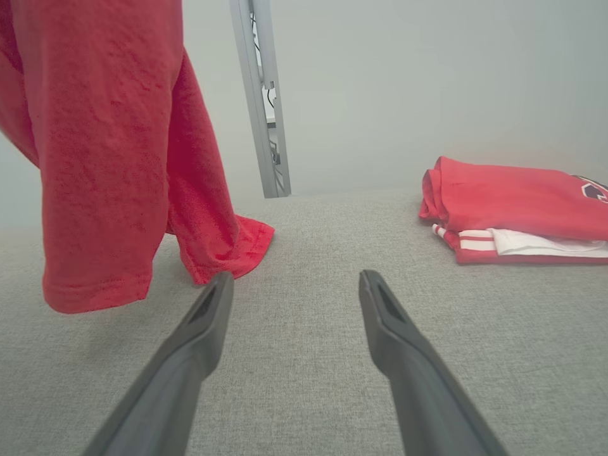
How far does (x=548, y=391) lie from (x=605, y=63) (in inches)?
30.59

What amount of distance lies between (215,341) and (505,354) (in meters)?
0.194

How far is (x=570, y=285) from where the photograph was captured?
0.241 metres

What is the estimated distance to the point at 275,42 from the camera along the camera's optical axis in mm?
658

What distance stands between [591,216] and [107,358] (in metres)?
0.415

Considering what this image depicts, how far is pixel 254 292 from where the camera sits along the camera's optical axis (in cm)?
25.9

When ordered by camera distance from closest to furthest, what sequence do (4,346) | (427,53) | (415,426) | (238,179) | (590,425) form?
1. (415,426)
2. (590,425)
3. (4,346)
4. (427,53)
5. (238,179)

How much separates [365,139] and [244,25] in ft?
1.112

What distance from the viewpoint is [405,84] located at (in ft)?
2.231

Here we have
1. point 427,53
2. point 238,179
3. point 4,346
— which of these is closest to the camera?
point 4,346

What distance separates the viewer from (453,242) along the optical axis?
293 mm

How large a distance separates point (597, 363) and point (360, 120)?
0.627 m

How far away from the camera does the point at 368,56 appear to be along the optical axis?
66.1cm

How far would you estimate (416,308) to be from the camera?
0.231 m

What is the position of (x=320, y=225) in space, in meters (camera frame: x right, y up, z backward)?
(0.019, 0.002, -0.364)

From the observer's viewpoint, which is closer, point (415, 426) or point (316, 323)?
point (415, 426)

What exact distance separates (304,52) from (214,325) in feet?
2.289

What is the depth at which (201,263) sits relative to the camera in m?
0.260

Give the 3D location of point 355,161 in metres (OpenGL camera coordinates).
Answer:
(0.121, 0.157, -0.762)

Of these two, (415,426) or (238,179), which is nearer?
(415,426)

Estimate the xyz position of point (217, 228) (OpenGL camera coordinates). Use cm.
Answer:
(-7.4, -0.1, -26.4)

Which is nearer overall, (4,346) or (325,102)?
(4,346)

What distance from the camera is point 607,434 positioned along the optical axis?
148mm
